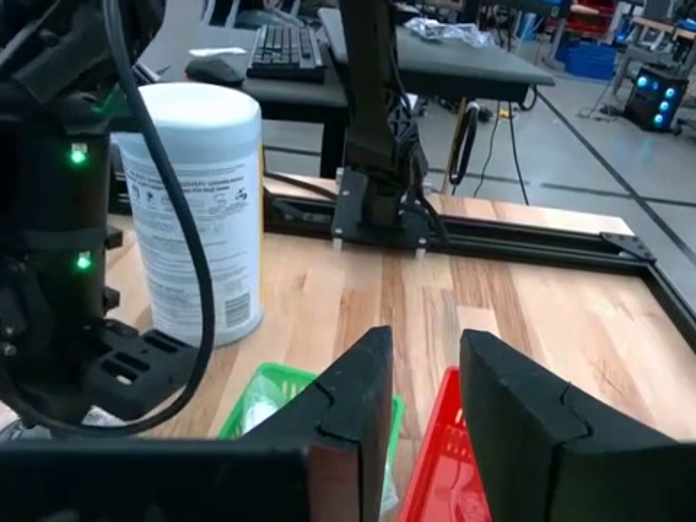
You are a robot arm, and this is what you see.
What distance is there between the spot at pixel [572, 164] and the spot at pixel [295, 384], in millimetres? 3607
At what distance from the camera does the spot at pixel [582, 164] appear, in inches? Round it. 136
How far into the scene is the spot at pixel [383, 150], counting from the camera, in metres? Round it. 0.53
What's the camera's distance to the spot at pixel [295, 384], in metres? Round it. 0.36
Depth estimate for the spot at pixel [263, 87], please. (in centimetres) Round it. 93
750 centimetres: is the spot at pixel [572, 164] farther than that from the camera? no
